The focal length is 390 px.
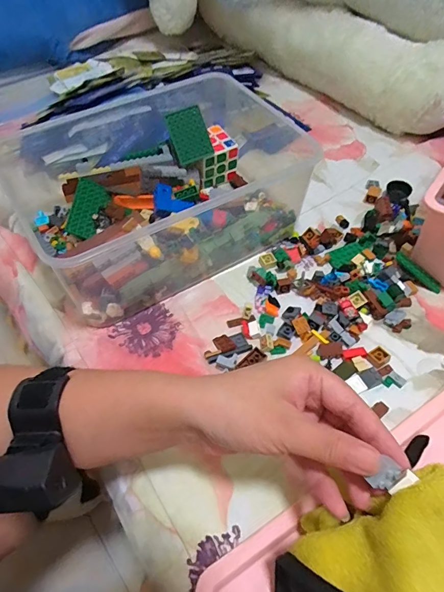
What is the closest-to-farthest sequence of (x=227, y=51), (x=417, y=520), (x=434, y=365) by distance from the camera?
(x=417, y=520), (x=434, y=365), (x=227, y=51)

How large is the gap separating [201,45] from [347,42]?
1.118 feet

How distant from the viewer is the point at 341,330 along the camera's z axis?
0.411m

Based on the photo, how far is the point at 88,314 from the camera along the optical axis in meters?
0.416

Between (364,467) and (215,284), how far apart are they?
273 mm

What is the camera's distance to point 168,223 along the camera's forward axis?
0.357 meters

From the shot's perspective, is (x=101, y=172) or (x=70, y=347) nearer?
(x=70, y=347)

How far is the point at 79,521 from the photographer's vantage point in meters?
0.734

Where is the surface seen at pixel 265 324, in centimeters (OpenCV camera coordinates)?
(4.7, 3.1, 42.0)

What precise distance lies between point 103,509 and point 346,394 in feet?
2.213

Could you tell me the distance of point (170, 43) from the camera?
81.6 cm

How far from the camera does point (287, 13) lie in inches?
26.33

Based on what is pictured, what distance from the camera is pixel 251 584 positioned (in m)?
0.290

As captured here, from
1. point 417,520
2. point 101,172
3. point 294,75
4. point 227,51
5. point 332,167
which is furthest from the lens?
point 227,51

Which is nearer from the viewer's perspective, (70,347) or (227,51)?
(70,347)

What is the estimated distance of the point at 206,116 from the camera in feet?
2.099

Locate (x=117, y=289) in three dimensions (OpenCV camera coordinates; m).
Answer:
(-0.112, -0.007, 0.419)

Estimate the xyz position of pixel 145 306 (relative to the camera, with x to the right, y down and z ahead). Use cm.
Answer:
(-8.6, 1.2, 43.7)

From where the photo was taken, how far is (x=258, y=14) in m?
0.675

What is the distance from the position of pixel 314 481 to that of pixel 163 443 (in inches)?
4.06

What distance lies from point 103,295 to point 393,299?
1.046 feet

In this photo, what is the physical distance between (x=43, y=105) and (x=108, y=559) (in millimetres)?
819

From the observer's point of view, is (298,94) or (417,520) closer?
(417,520)
